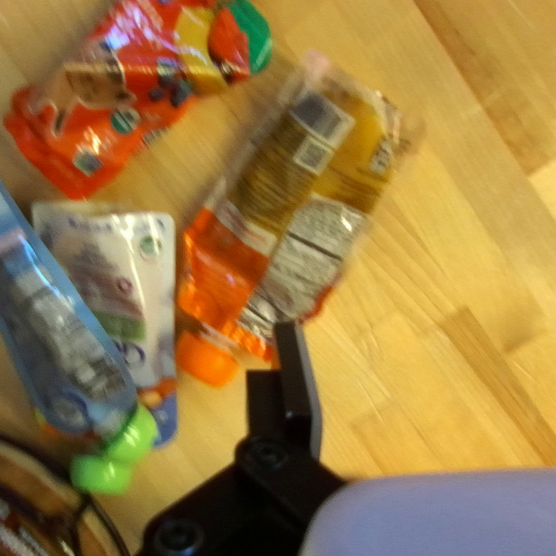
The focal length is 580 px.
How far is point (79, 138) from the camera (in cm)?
25.5
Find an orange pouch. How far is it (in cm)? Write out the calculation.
Position in the image: (277, 227)
Edges: (184, 368), (376, 92)
Span in the image = √((376 − 184)² + (368 − 92)²) = 336 px
Physical span ≈ 15.4 cm
Depth = focal length × physical span / span in the image = 580 × 15.4 / 336 = 26.6 cm
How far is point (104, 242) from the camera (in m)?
0.270
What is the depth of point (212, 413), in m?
0.317
